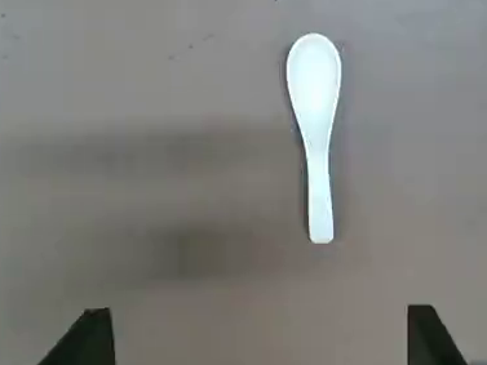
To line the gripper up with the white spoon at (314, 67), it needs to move 0.023 m to the right.
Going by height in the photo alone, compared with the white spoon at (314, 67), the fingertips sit lower.
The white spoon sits 0.334 m from the camera.
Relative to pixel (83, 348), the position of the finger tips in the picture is higher.
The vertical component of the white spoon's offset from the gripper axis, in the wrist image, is 0.078 m up.
